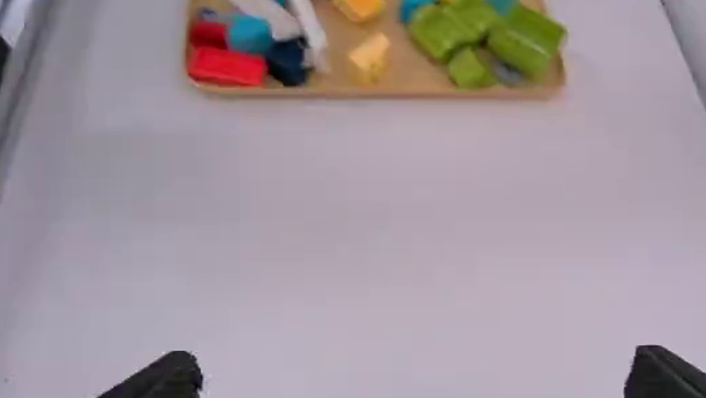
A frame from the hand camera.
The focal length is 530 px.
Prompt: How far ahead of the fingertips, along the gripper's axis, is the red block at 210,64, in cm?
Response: 40.3 centimeters.

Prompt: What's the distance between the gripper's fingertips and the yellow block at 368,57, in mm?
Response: 426 millimeters.

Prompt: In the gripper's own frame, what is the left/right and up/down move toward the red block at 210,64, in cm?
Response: Left by 18.6 centimeters, down by 3.7 centimeters.

